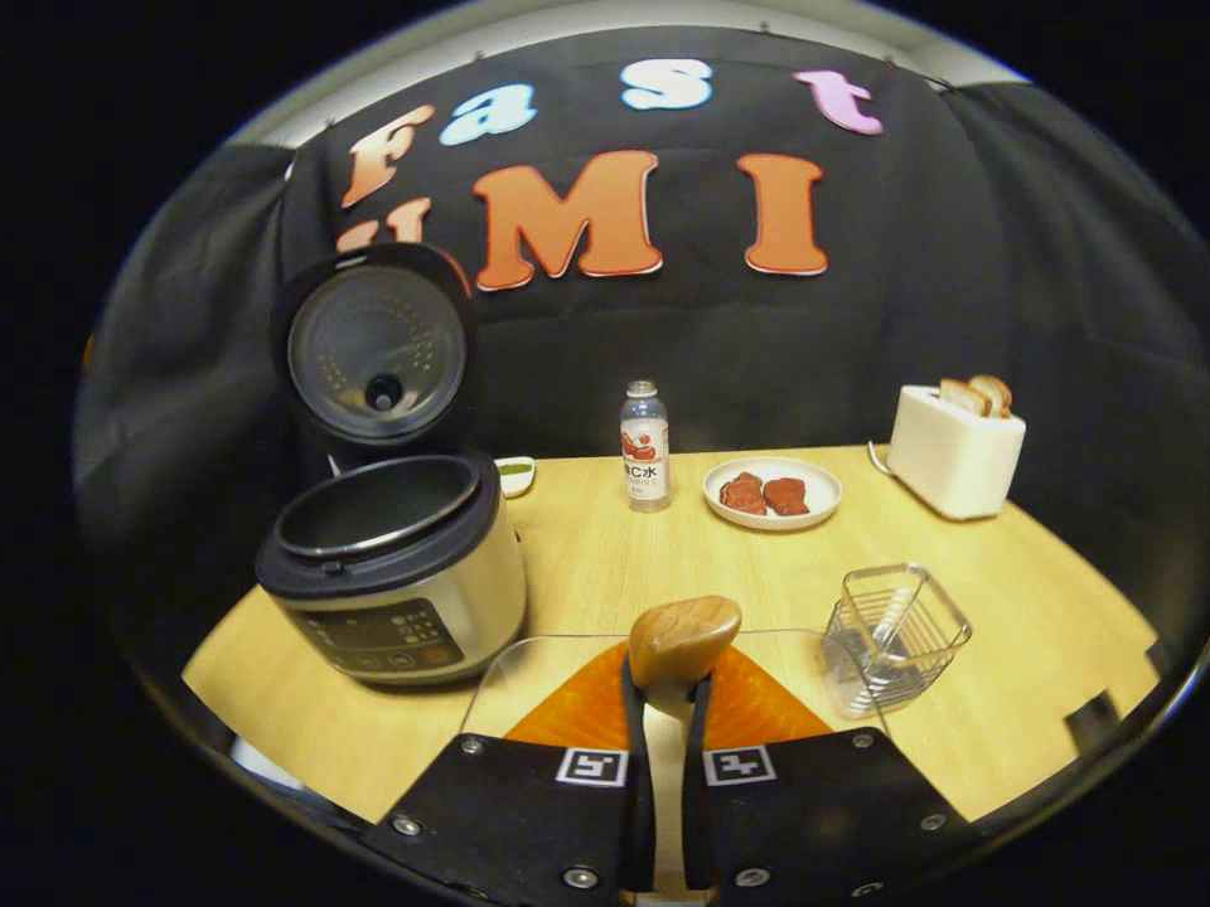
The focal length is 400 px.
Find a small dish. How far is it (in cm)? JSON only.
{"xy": [774, 467], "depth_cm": 65.8}
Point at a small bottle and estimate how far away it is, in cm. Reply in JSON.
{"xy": [644, 423], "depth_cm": 52.3}
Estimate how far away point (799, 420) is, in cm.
78.3
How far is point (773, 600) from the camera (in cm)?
37.3
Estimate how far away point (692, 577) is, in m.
0.42
